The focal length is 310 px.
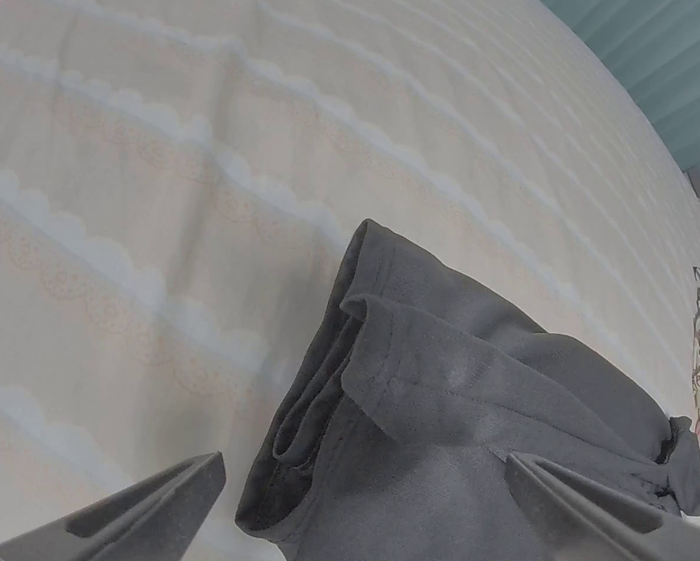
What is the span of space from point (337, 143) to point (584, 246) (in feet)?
0.822

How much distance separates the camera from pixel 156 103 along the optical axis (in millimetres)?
148

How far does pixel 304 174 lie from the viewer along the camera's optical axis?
0.541 feet

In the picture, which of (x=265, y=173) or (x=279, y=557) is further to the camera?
(x=265, y=173)

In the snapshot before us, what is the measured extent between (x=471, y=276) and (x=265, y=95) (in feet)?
0.559

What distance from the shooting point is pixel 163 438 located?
105 millimetres

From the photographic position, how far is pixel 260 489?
10.5 cm

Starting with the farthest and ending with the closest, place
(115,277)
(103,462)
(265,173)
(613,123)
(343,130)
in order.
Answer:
(613,123) → (343,130) → (265,173) → (115,277) → (103,462)

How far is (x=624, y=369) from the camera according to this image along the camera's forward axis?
9.07 inches

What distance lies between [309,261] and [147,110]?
130 millimetres

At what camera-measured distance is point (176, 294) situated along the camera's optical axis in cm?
12.5

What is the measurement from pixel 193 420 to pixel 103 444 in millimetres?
42

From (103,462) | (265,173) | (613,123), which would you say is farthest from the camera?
(613,123)

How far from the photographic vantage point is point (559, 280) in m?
0.222

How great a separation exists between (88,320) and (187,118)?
117mm

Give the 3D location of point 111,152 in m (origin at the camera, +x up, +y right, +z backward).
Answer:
(0.070, -0.124, -0.132)

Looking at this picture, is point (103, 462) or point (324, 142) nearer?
point (103, 462)

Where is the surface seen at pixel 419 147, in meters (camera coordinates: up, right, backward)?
(0.093, 0.047, -0.203)

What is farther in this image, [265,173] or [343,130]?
[343,130]

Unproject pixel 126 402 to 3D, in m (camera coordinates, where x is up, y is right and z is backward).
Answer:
(-0.048, -0.094, -0.104)

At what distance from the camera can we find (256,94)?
17.1cm

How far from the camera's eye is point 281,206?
0.154 metres

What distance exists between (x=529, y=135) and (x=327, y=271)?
0.894 ft
